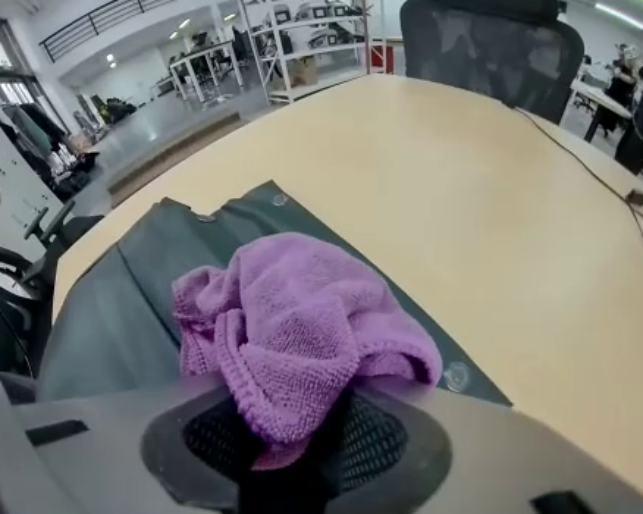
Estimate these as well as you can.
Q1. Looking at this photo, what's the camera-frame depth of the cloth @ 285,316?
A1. 3.4 inches

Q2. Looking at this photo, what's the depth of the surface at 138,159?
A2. 81.7 inches

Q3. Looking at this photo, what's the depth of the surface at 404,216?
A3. 8.8 inches

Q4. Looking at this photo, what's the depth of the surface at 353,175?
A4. 10.8 inches

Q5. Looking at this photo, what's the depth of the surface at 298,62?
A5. 93.0 inches

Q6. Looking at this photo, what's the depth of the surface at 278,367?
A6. 2.8 inches

